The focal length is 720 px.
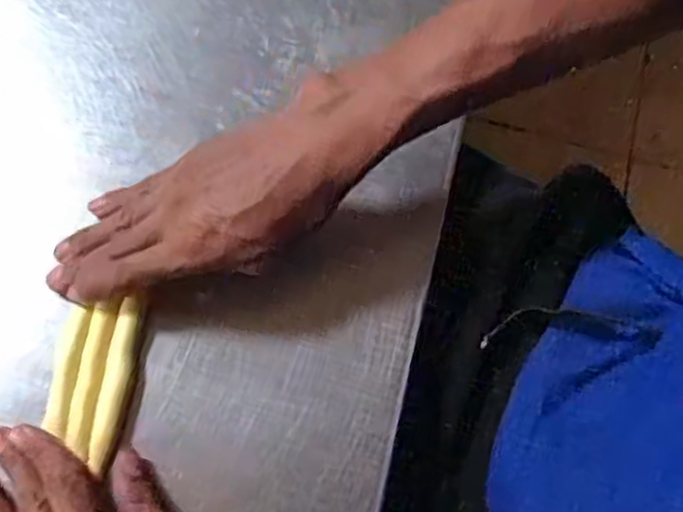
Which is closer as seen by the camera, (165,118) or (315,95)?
(315,95)

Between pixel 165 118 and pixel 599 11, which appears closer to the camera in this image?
pixel 599 11

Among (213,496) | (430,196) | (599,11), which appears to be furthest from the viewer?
(430,196)

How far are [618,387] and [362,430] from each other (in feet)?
0.496

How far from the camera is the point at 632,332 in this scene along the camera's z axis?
436mm

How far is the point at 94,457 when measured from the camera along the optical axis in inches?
14.96

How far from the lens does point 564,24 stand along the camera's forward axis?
358 mm

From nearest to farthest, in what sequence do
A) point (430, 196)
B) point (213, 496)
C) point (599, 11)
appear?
point (599, 11)
point (213, 496)
point (430, 196)

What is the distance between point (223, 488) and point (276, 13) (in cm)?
31.6

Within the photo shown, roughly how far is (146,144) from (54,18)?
122mm

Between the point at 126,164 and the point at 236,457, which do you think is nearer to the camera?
the point at 236,457

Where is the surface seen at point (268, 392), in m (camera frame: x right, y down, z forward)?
(-0.044, 0.080, 0.419)

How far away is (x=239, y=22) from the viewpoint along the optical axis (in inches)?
19.57

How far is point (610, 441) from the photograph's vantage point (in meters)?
0.429

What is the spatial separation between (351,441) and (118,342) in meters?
0.145

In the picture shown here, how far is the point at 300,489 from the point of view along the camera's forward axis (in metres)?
0.407

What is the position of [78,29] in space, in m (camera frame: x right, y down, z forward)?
(-0.183, -0.157, 0.489)

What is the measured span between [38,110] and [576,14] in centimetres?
33.5

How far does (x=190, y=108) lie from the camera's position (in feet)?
1.558

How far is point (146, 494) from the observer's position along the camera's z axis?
37.2cm

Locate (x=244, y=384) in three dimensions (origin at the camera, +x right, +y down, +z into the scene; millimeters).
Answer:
(-58, 75, 418)

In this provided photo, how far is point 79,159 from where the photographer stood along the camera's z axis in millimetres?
460

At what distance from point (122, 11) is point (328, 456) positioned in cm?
33.1
